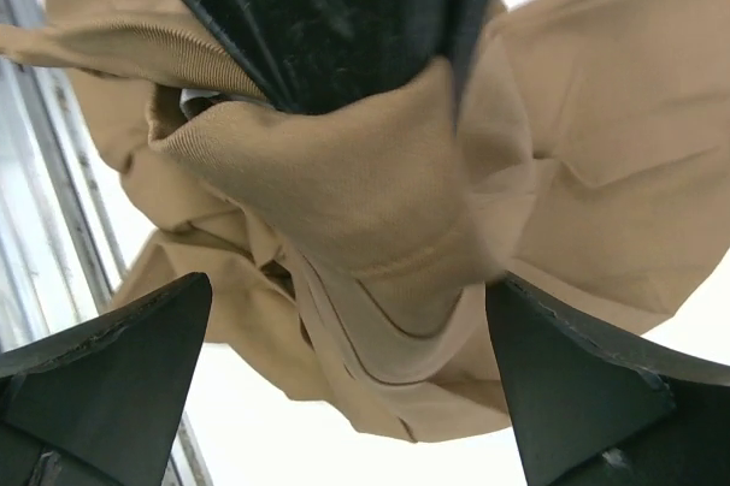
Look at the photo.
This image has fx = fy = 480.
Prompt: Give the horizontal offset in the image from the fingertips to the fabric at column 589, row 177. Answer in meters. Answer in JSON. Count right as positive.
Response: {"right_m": 0.140}

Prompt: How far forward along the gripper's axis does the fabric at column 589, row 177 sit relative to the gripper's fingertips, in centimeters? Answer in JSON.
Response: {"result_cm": 11.7}

